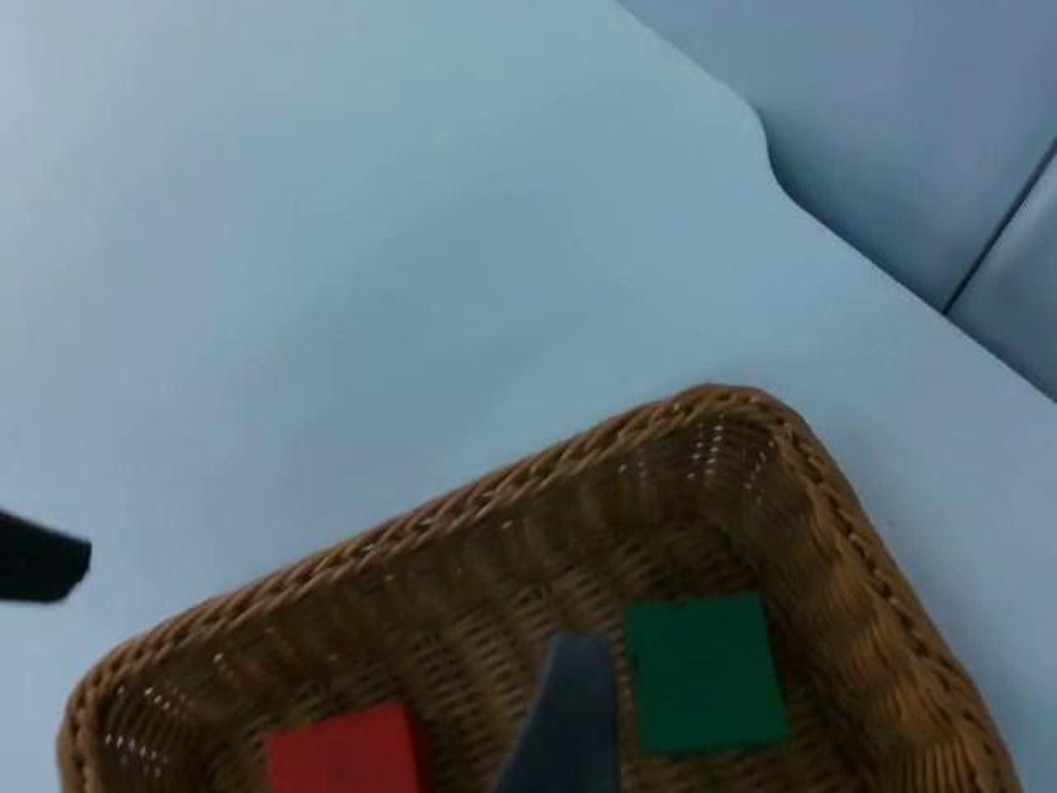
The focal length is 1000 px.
**Question:** The green cube seen at (x=704, y=671): how wide? In meters, please.
**Answer:** 0.048 metres

**Question:** Give the depth of the basket relative to the camera. In meters, please.
**Answer:** 0.372 metres from the camera.

